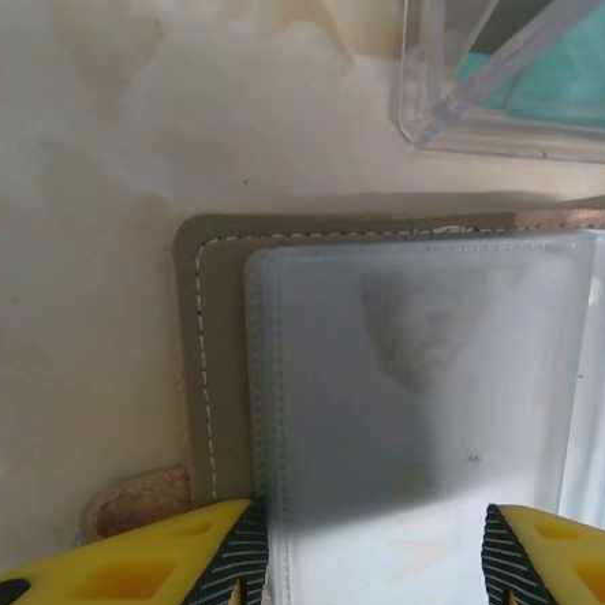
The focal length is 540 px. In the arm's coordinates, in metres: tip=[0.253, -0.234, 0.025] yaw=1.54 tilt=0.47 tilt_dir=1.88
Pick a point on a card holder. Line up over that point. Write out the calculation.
Card holder: at (437, 378)
Where the gripper would land: (369, 519)
Gap right in the image ≈ 0.012 m
Gap up in the image ≈ 0.025 m
Image right, in the arm's axes = (cos(yaw), sin(yaw)) = (cos(1.54), sin(1.54)) = (0.031, 1.000)
Image up, in the arm's axes = (-sin(yaw), cos(yaw)) = (-1.000, 0.031)
Move = gap right × image right + gap up × image up = 0.012 × (0.031, 1.000) + 0.025 × (-1.000, 0.031) = (-0.025, 0.013) m
Target = tip + move = (0.253, -0.234) + (-0.025, 0.013) = (0.228, -0.221) m
Length of the move = √((-0.025)² + 0.013²) = 0.028 m
Lined up before the move (within 0.02 m)? 0.028 ≥ 0.02, so no
